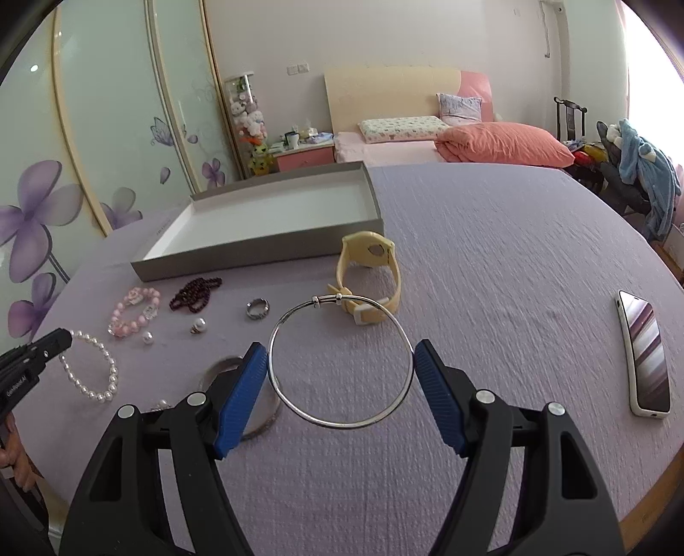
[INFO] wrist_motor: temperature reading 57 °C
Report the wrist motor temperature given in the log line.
The wrist motor temperature is 57 °C.
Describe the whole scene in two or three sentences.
A gripper reaches over a table with a lilac-grey covering, where bracelets, rings, a pale yellow watch, a phone and an empty tray are laid out. Behind the table is a bedroom with a bed, pillows and bunched pink bedding. Tall panels with purple flowers stand on the left, and clothes are piled on the right.
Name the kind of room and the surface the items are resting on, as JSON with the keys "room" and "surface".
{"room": "bedroom", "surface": "table with a lilac-grey covering"}
From this vantage point, how far off is the spot at x=270, y=255?
The range from the camera to the spot at x=270, y=255 is 267 millimetres.
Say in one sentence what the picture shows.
The picture shows a robot gripper above a table of jewellery, with a watch, a phone and a shallow tray, in a bedroom.
how far away is the spot at x=296, y=127 from the camera in this shot
Relative to the camera, the spot at x=296, y=127 sits at a depth of 1968 millimetres.
